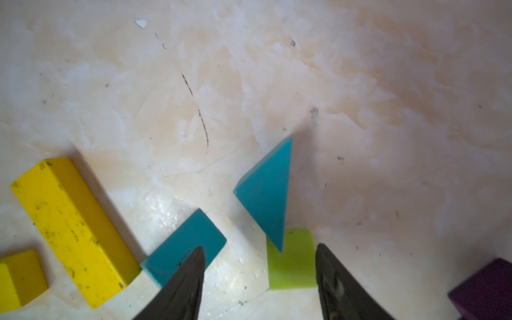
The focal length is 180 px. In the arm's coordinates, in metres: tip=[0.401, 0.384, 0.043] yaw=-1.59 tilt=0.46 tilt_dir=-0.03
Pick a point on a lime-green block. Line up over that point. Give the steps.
Lime-green block: at (294, 260)
Where the gripper would land: (258, 236)
Gap right in the image ≈ 0.021 m
Gap up in the image ≈ -0.006 m
Image right, in the arm's axes = (cos(yaw), sin(yaw)) = (cos(-1.59), sin(-1.59)) = (-0.019, -1.000)
Image up, in the arm's axes = (-sin(yaw), cos(yaw)) = (1.000, -0.019)
Move = gap right · image right + gap up · image up = 0.021 · (-0.019, -1.000) + (-0.006) · (1.000, -0.019) = (-0.006, -0.021) m
Goal = tip + move = (0.401, 0.384) + (-0.006, -0.021) = (0.395, 0.363) m
Distance to move = √((-0.006)² + (-0.021)²) = 0.022 m
Already lined up (within 0.02 m)? 0.022 ≥ 0.02, so no
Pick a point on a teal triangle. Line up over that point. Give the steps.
Teal triangle: at (266, 194)
Where the gripper would land: (258, 236)
Gap right in the image ≈ 0.003 m
Gap up in the image ≈ 0.034 m
Image right, in the arm's axes = (cos(yaw), sin(yaw)) = (cos(-1.59), sin(-1.59)) = (-0.019, -1.000)
Image up, in the arm's axes = (-sin(yaw), cos(yaw)) = (1.000, -0.019)
Move = gap right · image right + gap up · image up = 0.003 · (-0.019, -1.000) + 0.034 · (1.000, -0.019) = (0.034, -0.004) m
Goal = tip + move = (0.401, 0.384) + (0.034, -0.004) = (0.435, 0.380) m
Distance to move = √(0.034² + (-0.004)²) = 0.034 m
Already lined up (within 0.02 m)? 0.034 ≥ 0.02, so no
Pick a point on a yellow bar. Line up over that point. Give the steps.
Yellow bar: at (72, 227)
Where the gripper would land: (258, 236)
Gap right in the image ≈ -0.115 m
Gap up in the image ≈ 0.010 m
Image right, in the arm's axes = (cos(yaw), sin(yaw)) = (cos(-1.59), sin(-1.59)) = (-0.019, -1.000)
Image up, in the arm's axes = (-sin(yaw), cos(yaw)) = (1.000, -0.019)
Move = gap right · image right + gap up · image up = -0.115 · (-0.019, -1.000) + 0.010 · (1.000, -0.019) = (0.012, 0.115) m
Goal = tip + move = (0.401, 0.384) + (0.012, 0.115) = (0.413, 0.499) m
Distance to move = √(0.012² + 0.115²) = 0.116 m
Already lined up (within 0.02 m)? 0.116 ≥ 0.02, so no
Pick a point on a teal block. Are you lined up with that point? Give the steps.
Teal block: at (186, 247)
Where the gripper would land: (258, 236)
Gap right in the image ≈ -0.045 m
Gap up in the image ≈ 0.000 m
Image right, in the arm's axes = (cos(yaw), sin(yaw)) = (cos(-1.59), sin(-1.59)) = (-0.019, -1.000)
Image up, in the arm's axes = (-sin(yaw), cos(yaw)) = (1.000, -0.019)
Move = gap right · image right + gap up · image up = -0.045 · (-0.019, -1.000) + 0.000 · (1.000, -0.019) = (0.001, 0.045) m
Goal = tip + move = (0.401, 0.384) + (0.001, 0.045) = (0.402, 0.429) m
Distance to move = √(0.001² + 0.045²) = 0.045 m
Lined up (within 0.02 m)? 0.045 ≥ 0.02, so no
